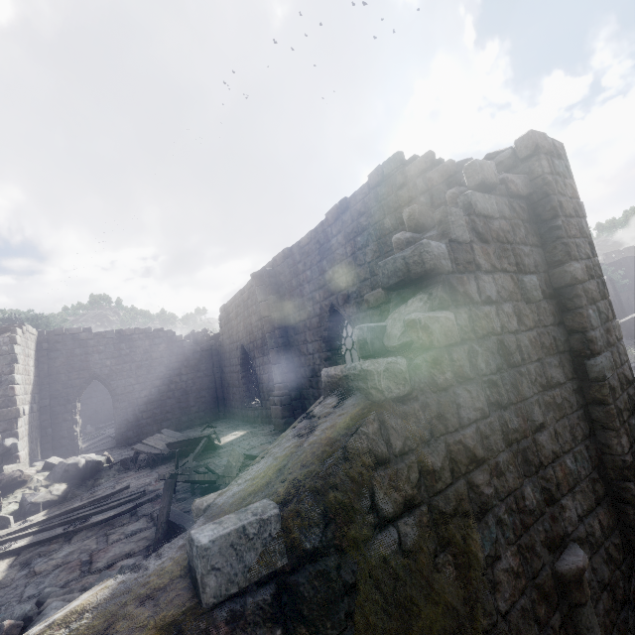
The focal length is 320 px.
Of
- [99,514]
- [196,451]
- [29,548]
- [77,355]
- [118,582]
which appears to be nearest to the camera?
[118,582]

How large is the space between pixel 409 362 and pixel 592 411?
12.3 ft

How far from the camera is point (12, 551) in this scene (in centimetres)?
621

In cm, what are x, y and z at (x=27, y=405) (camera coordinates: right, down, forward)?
(-1250, 378, 1367)

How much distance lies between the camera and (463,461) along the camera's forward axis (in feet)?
10.2

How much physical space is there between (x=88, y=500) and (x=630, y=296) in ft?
241

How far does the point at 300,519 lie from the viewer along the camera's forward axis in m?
2.11

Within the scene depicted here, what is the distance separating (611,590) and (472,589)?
3.01 m

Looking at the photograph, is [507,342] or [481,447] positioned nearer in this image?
[481,447]

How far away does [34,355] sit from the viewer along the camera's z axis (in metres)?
15.6

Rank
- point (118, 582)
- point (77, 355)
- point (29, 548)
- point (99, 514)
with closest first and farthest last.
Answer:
point (118, 582) < point (29, 548) < point (99, 514) < point (77, 355)

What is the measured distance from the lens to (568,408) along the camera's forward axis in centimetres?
445

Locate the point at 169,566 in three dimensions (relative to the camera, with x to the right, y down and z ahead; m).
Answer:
(-0.92, 1.54, 1.96)

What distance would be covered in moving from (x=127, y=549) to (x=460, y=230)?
741 centimetres

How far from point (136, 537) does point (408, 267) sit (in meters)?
6.85

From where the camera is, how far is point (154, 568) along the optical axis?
6.43ft

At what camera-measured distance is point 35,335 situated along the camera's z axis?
53.1 feet

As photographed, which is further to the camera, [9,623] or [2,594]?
[2,594]

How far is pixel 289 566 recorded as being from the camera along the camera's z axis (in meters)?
2.03

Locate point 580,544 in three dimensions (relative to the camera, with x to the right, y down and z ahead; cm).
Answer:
(326, 280, 393)

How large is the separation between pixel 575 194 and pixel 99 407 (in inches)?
1211

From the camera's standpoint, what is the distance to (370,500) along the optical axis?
2432 millimetres

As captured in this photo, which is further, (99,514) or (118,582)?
(99,514)
